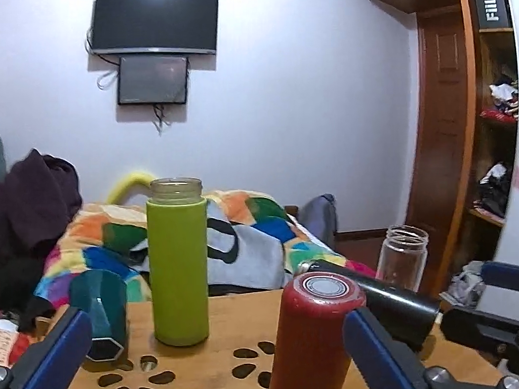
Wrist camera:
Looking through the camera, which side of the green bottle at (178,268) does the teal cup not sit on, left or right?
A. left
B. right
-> B. right
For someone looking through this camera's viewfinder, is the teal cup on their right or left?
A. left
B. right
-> A. left
